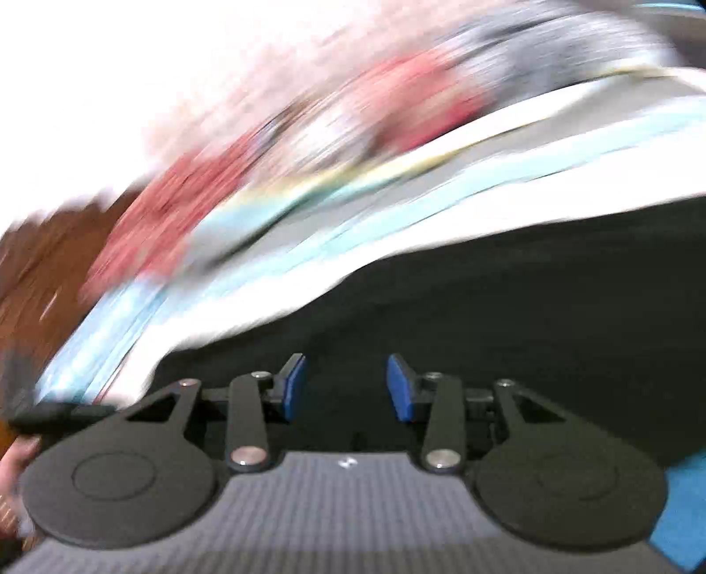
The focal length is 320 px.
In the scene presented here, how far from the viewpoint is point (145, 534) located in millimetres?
31

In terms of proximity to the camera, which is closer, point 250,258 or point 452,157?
point 452,157

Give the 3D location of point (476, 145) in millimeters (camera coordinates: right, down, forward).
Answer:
(216, -233, 489)

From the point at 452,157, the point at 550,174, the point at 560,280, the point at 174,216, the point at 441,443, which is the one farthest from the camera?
the point at 174,216

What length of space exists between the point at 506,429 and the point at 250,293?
1.757 ft

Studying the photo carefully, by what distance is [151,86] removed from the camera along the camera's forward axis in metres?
1.014

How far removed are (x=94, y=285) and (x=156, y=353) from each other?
49.5 cm

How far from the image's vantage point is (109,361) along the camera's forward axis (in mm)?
703

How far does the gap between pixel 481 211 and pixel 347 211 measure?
29.9cm

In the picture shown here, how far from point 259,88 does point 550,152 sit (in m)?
1.078

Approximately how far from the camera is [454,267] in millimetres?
283

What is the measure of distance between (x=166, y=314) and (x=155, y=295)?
15.1 cm

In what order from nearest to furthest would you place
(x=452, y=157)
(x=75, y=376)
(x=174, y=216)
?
(x=452, y=157)
(x=75, y=376)
(x=174, y=216)

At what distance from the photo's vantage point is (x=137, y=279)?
896 millimetres

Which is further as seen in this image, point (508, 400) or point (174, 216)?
point (174, 216)

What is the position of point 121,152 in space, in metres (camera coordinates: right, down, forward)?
(-1.033, -0.601, 1.166)

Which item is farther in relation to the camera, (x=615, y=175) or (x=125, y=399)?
(x=125, y=399)

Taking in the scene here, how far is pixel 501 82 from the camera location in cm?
53.0

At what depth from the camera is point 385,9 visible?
86.6 centimetres

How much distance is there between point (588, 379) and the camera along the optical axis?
14.3 centimetres

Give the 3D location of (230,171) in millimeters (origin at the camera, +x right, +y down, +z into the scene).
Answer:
(-362, -354, 947)

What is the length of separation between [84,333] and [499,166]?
1.114 meters

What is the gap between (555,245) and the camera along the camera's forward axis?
0.758 ft
